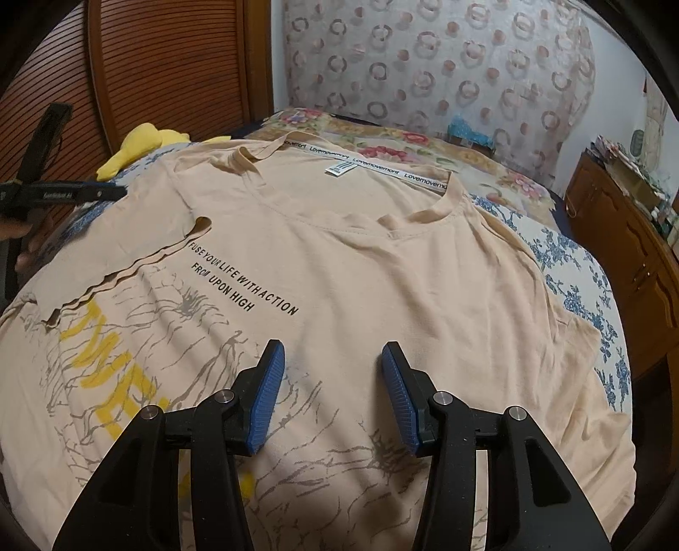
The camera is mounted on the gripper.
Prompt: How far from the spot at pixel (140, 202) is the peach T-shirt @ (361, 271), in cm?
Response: approx 24 centimetres

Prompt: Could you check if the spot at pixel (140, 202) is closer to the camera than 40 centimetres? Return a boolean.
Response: True

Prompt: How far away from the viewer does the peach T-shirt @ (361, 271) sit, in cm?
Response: The depth is 16 centimetres.

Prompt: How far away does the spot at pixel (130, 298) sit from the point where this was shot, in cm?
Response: I'd estimate 14 centimetres.

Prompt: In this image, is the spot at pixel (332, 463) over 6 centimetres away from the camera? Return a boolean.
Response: True

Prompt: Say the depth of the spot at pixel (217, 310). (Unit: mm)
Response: Depth: 139 millimetres.

